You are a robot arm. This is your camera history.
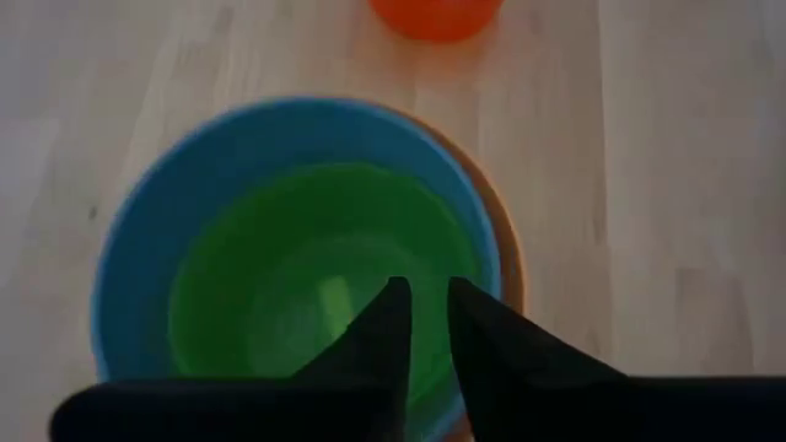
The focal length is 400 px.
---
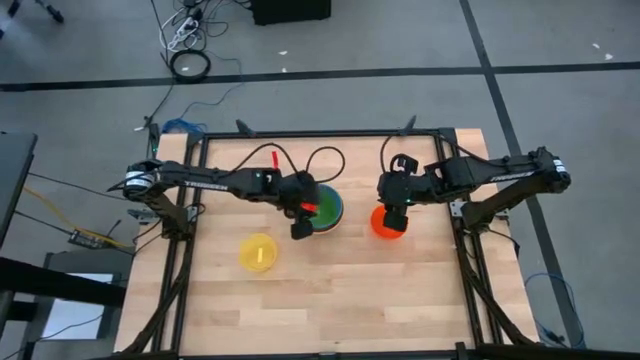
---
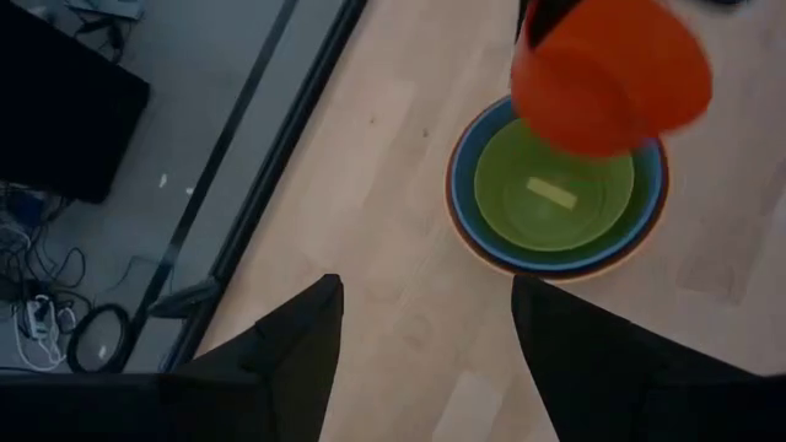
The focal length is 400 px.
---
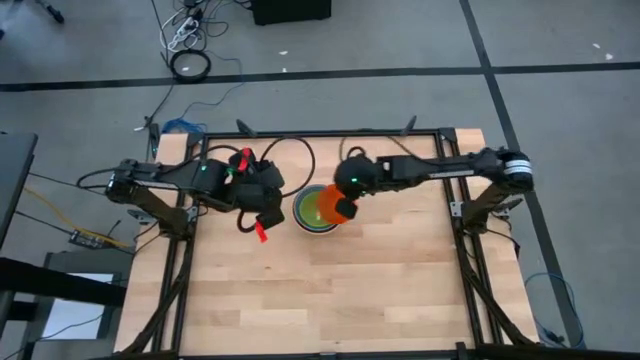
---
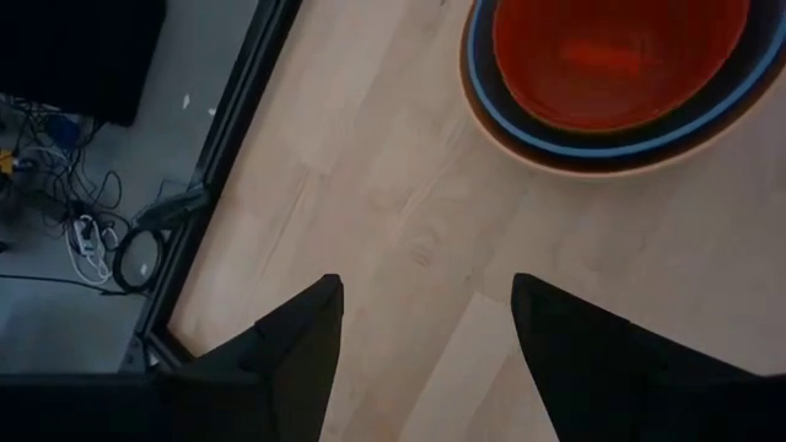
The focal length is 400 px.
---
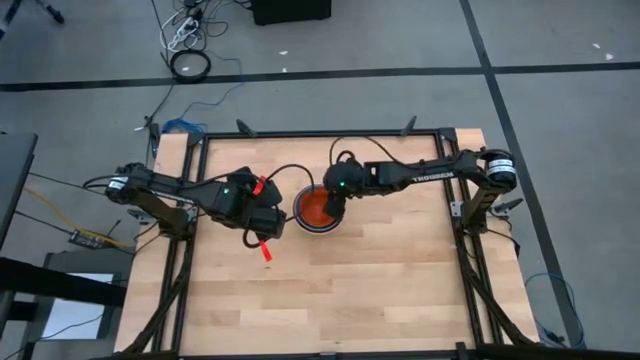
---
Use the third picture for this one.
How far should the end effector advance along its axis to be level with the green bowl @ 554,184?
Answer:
approx. 24.8 centimetres
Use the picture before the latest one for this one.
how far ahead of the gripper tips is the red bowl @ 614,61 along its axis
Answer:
approx. 17.7 centimetres
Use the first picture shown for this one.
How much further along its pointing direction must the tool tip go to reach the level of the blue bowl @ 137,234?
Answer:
approx. 4.9 centimetres
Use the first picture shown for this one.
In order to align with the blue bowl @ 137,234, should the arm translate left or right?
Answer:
left
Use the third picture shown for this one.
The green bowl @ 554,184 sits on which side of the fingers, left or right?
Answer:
right
